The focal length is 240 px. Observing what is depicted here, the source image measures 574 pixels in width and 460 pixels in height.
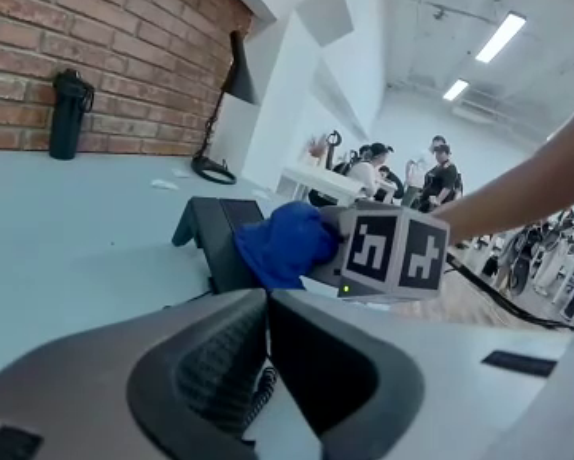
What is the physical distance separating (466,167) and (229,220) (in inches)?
228.45

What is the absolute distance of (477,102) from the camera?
3.769m

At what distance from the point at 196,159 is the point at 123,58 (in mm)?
412

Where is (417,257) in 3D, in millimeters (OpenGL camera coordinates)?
(100, -24, -179)

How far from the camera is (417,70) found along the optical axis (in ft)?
12.750

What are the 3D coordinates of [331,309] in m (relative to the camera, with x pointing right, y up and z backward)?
(0.018, -0.032, -0.099)

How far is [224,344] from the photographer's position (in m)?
0.086

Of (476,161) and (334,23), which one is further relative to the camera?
(476,161)

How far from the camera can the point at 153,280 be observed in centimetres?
27.8

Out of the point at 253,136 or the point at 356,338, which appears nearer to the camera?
the point at 356,338

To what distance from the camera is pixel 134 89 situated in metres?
0.531

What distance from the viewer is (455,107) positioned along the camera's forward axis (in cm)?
413.1

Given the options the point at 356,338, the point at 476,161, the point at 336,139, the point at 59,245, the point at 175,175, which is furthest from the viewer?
the point at 476,161

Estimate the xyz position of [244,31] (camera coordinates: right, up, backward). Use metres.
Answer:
(-0.170, 0.812, -0.759)

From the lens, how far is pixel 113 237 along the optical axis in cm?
30.7

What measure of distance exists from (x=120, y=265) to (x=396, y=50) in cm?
505.7

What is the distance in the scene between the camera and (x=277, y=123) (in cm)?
101.0

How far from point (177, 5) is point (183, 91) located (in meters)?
0.290

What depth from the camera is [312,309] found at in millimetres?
98

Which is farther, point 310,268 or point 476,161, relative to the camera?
point 476,161

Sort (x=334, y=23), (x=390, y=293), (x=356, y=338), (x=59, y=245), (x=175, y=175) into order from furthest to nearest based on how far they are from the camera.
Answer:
(x=334, y=23) → (x=175, y=175) → (x=59, y=245) → (x=390, y=293) → (x=356, y=338)

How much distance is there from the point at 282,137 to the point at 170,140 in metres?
0.550

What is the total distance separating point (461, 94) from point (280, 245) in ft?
18.943
